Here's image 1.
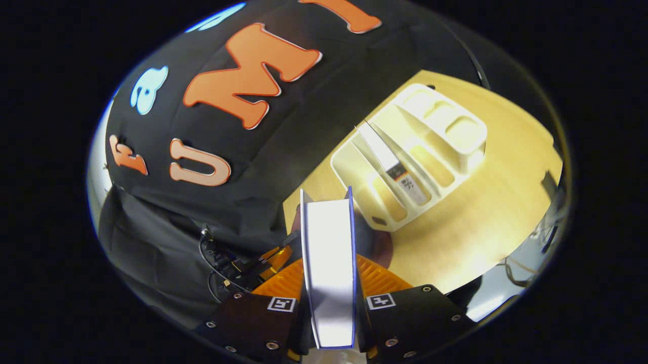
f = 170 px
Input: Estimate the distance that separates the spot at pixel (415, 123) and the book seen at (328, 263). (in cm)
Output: 44.3 cm.
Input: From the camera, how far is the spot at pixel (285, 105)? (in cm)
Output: 45.5 cm.
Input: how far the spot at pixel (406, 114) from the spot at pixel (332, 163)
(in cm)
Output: 25.7 cm.
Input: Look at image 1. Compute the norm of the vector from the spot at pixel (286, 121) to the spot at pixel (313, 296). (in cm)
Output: 55.7 cm.
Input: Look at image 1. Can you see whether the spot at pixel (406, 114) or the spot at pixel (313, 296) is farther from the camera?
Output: The spot at pixel (406, 114).
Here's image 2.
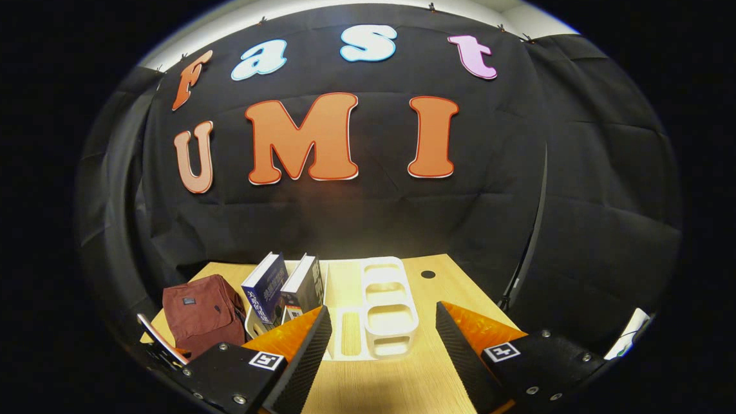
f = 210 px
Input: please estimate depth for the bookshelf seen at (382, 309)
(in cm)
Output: 37.2 cm.
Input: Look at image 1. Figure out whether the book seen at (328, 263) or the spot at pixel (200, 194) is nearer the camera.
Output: The book seen at (328, 263).
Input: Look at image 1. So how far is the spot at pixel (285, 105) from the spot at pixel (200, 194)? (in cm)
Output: 59.1 cm.
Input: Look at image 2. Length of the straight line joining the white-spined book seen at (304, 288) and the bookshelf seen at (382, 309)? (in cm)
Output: 16.5 cm.
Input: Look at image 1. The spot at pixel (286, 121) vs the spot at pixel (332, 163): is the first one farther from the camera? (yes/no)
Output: Yes.
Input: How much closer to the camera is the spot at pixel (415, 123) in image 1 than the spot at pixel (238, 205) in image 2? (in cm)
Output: 26.9 cm.
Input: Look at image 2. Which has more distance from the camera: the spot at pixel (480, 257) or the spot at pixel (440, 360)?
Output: The spot at pixel (480, 257).
